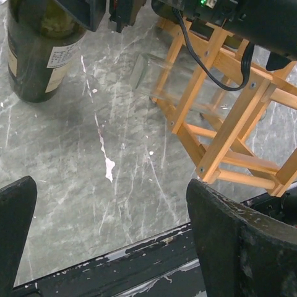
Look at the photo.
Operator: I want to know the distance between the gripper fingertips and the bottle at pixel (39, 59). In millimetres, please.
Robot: 181
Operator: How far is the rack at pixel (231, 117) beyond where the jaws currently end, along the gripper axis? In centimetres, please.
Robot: 12.2
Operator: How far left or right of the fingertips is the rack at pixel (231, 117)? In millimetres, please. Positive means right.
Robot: +119
